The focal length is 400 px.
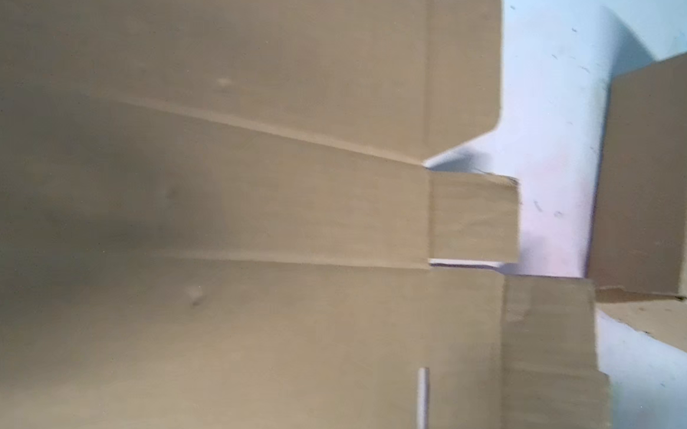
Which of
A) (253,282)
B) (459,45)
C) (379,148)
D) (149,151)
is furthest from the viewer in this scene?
(459,45)

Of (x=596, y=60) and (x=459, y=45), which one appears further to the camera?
(x=596, y=60)

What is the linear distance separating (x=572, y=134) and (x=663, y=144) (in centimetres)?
5.4

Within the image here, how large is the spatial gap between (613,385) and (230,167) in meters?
0.342

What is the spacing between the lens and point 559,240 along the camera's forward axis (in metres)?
0.307

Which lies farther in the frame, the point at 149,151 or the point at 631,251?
the point at 631,251

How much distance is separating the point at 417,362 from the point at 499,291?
7.8 cm

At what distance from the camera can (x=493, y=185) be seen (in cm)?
26.0

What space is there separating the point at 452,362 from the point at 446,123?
0.126 m

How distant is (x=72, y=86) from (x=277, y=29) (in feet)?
0.292

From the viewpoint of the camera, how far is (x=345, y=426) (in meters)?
0.185

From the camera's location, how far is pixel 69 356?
0.120 meters

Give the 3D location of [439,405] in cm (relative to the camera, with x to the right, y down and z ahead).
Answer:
(5.0, 9.9, 22.3)

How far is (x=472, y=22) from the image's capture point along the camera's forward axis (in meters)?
0.262

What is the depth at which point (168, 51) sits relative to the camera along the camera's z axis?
0.149m

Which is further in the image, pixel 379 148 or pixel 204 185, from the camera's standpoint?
pixel 379 148

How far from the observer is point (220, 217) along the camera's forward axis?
156 millimetres

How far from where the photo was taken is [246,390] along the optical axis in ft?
0.516

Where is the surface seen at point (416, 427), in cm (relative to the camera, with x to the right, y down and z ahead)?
(3.7, 10.6, 21.2)

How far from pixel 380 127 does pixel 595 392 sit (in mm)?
189

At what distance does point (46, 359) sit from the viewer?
0.116 m

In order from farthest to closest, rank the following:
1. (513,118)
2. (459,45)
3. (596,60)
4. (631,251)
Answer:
1. (596,60)
2. (631,251)
3. (513,118)
4. (459,45)

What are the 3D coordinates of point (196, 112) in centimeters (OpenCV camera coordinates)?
(-6.0, -3.8, 15.4)
